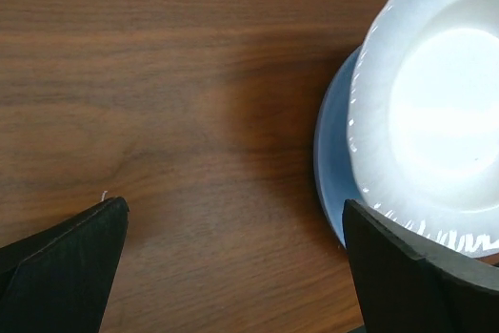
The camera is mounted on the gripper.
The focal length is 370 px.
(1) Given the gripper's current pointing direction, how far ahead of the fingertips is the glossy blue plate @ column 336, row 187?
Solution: roughly 7.0 centimeters
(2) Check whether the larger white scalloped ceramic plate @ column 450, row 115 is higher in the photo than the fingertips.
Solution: yep
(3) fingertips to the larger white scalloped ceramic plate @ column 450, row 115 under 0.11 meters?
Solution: nope
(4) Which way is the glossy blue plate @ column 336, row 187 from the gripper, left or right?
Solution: right
